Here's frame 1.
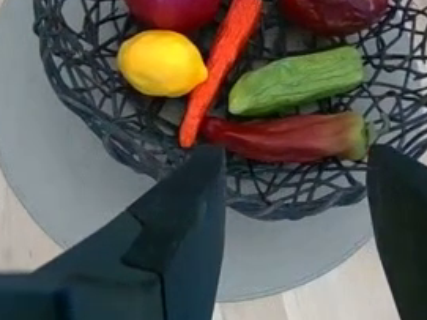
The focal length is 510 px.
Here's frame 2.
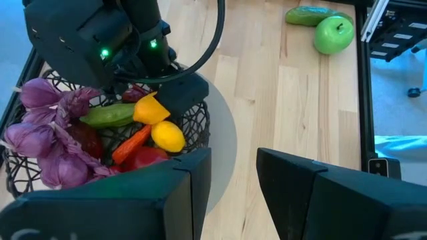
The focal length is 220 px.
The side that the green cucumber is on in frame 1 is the right.
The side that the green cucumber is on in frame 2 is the left.
